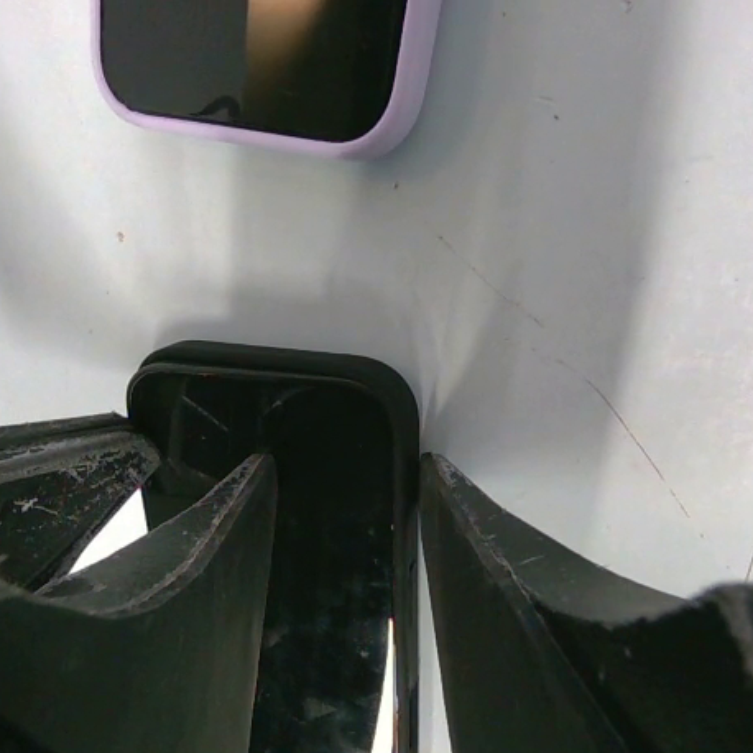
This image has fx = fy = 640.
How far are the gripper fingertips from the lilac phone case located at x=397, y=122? 0.073m
